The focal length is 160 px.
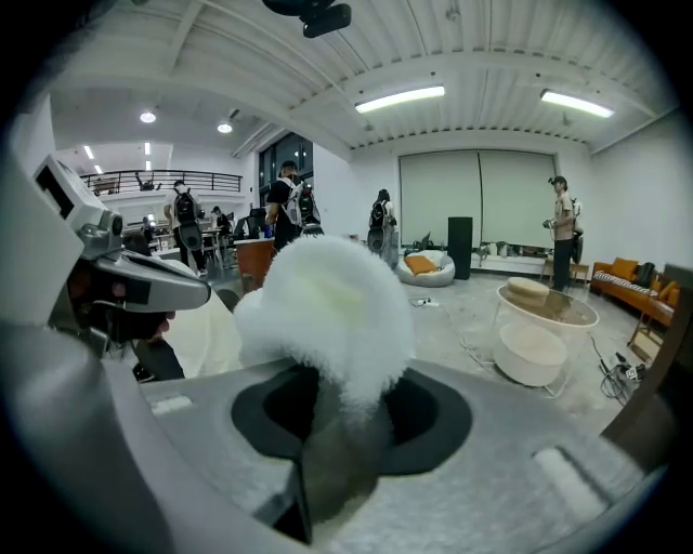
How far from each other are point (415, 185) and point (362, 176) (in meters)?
1.30

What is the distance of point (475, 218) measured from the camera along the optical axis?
2859mm

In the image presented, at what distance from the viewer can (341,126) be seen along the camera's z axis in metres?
2.54

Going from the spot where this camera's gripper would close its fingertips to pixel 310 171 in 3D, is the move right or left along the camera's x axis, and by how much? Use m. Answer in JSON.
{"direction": "left", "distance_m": 1.304}

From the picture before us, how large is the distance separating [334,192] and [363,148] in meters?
1.35

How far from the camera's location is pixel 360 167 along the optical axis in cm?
368.6

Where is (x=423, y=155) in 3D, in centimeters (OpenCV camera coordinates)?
(165.5, -261.9, 305.2)

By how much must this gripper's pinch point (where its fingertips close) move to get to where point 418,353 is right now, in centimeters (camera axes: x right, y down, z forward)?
(46.4, 49.5, 87.9)

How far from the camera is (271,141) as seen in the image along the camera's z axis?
522.7cm

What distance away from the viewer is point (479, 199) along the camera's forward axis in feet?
8.97

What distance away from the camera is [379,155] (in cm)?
337.3

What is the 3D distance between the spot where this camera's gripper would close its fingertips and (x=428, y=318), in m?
1.55

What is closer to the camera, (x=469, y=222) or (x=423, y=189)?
(x=469, y=222)

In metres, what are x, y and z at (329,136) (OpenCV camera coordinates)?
(-0.425, -2.794, 2.823)

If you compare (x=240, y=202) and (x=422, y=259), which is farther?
(x=240, y=202)

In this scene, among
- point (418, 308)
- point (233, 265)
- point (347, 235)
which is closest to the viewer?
point (418, 308)

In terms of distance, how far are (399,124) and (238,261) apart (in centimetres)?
364.7

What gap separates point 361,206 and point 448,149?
238.8 cm

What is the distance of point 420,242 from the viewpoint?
11.119ft

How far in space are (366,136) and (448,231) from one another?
2644 millimetres

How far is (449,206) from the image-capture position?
10.108 feet

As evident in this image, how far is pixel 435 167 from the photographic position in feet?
9.87

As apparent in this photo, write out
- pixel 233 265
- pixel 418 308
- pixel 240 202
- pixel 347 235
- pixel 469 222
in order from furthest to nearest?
pixel 240 202 → pixel 347 235 → pixel 233 265 → pixel 469 222 → pixel 418 308

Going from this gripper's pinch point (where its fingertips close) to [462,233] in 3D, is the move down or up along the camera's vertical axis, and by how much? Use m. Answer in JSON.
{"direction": "up", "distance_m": 0.690}

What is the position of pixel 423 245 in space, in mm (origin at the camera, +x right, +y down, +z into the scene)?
(1460, -526, 3069)

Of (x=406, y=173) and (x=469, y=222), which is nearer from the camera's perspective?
(x=469, y=222)

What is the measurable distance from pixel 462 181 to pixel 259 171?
7.68 meters
